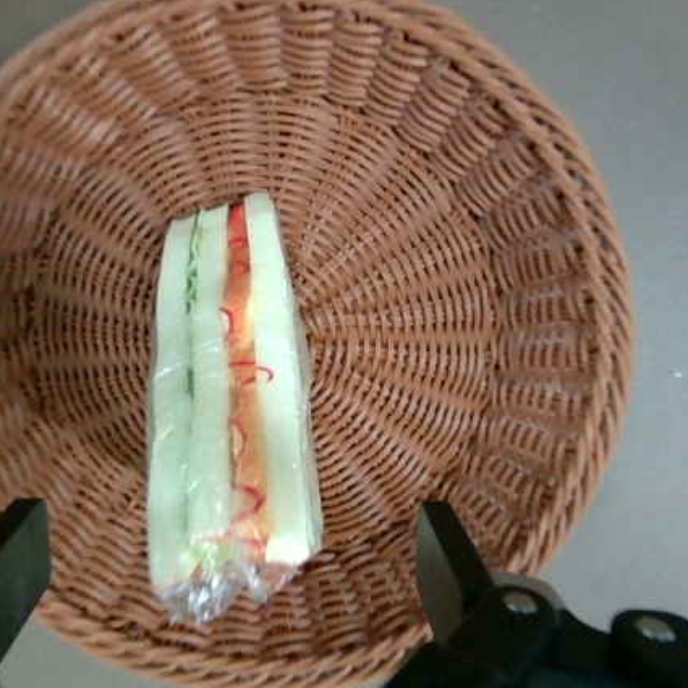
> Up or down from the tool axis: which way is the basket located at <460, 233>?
up
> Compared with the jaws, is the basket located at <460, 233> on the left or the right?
right
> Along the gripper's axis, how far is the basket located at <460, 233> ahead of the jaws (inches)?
5.1
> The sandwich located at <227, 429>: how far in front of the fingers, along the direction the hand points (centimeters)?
4.0
